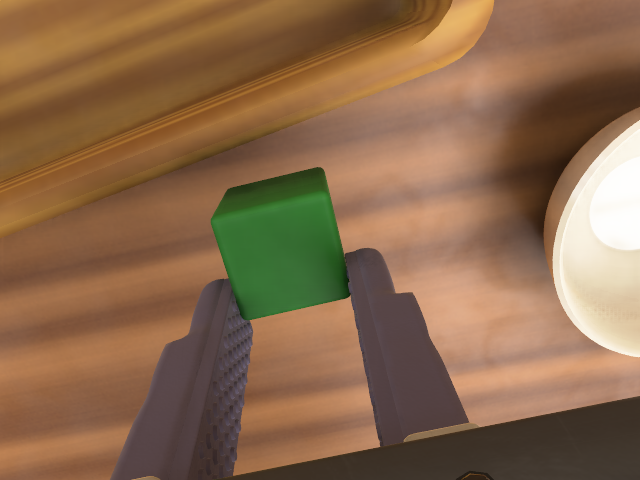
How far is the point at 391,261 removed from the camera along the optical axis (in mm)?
238

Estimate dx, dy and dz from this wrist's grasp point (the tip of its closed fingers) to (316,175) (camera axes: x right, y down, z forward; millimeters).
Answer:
(6, -35, -5)

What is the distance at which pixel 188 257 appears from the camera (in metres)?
0.234

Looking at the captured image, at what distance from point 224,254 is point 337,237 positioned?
3.0 centimetres

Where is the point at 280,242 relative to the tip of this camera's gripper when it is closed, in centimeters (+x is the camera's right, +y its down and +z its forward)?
(-0.4, -1.5, -1.8)

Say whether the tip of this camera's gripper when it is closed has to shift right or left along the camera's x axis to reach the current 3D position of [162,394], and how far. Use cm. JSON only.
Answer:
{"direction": "left", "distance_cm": 2.5}

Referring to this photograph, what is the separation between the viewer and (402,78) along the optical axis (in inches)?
5.36

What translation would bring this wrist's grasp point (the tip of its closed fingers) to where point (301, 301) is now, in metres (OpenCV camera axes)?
(0.002, 0.001, -0.012)

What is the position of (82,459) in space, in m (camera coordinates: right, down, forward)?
(-0.131, 0.122, 0.280)

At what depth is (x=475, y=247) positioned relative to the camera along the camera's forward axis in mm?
237

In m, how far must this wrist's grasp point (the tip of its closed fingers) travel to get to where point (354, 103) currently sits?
0.095

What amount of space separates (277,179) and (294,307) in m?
0.040

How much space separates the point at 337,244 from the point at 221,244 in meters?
0.031

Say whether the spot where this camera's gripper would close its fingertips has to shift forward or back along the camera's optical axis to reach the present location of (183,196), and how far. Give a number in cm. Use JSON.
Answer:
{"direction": "forward", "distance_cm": 7.1}

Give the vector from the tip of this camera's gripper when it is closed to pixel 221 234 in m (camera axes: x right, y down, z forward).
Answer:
(-0.019, -0.017, -0.019)

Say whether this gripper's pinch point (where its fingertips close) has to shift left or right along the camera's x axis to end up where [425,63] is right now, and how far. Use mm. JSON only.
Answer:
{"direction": "right", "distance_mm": 34}

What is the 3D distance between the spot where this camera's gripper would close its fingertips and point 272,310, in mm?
14

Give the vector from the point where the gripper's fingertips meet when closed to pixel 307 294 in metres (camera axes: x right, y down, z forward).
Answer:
(0.003, -0.001, -0.013)

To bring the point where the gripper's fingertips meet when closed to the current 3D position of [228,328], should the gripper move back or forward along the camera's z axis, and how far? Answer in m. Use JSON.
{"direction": "back", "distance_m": 0.024}

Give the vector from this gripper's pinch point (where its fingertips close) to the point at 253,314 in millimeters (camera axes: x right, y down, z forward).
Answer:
(-12, 5, -11)
